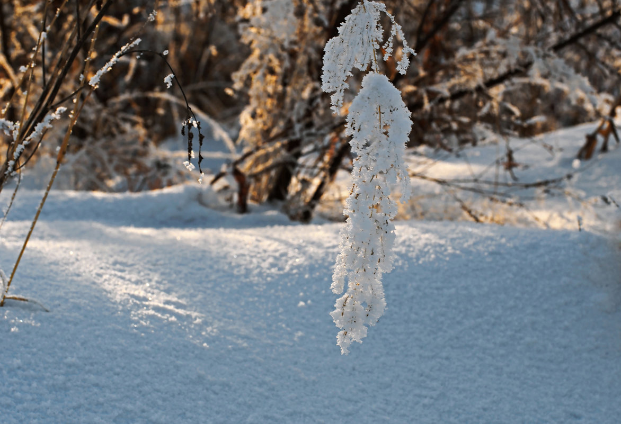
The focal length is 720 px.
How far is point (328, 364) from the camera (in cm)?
75.7
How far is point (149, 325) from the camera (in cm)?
76.4
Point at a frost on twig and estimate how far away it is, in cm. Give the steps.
Location: (112, 63)
Edges: (89, 85), (140, 38)
Apparent span = √((140 − 89)² + (85 − 38)²) = 69 px
Physical span ≈ 6.6 cm
Depth = focal length × physical span ÷ apparent span = 720 × 6.6 ÷ 69 = 68.9 cm
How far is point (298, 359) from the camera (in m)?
0.759
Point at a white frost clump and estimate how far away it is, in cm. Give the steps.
Location: (371, 206)
Edges: (346, 352), (386, 77)
Apparent span = √((386 − 346)² + (352 − 77)²) = 278 px
Physical span ≈ 20.7 cm
Depth = focal length × physical span ÷ apparent span = 720 × 20.7 ÷ 278 = 53.6 cm
